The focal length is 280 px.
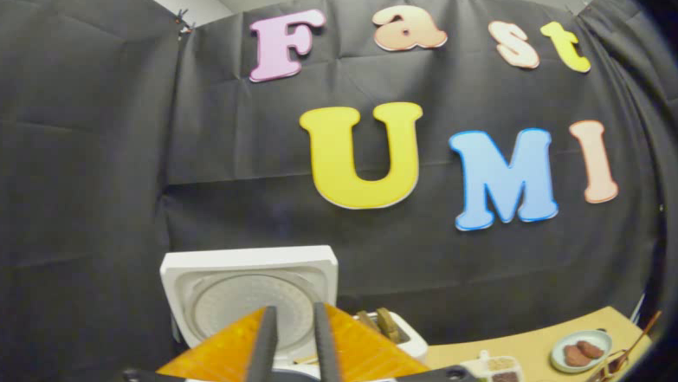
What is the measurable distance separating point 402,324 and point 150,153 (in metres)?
0.99

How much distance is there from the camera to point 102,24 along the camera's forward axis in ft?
1.66

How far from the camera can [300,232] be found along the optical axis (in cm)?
81.1

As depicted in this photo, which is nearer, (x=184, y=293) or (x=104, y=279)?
(x=184, y=293)

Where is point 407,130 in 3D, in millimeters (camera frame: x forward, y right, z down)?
(780, 206, -199)

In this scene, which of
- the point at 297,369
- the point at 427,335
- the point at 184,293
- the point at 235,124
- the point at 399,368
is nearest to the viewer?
the point at 399,368

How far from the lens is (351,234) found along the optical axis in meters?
0.79

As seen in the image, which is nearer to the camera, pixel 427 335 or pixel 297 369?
pixel 297 369

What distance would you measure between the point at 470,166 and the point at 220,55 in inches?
41.03

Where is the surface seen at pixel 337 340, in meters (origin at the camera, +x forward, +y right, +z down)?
(0.104, 0.002, 0.073)

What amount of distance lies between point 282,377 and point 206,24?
150.8cm

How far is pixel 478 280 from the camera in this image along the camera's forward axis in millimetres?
726

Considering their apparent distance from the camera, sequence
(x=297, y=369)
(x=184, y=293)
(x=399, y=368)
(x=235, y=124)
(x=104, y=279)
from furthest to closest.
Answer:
1. (x=235, y=124)
2. (x=104, y=279)
3. (x=297, y=369)
4. (x=184, y=293)
5. (x=399, y=368)

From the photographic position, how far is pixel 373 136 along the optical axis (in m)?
0.81

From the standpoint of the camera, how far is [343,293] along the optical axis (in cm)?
78.4

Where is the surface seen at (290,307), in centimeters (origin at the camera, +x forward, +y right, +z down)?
(41.5, -7.4, 22.1)

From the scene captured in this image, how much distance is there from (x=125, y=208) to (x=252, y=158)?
0.47 m

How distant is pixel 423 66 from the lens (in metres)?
0.80

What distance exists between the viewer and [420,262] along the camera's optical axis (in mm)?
759

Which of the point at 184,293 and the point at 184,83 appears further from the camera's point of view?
the point at 184,83

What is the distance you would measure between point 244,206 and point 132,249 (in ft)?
1.37

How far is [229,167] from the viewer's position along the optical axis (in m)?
0.86

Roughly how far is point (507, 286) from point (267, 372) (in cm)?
88.4
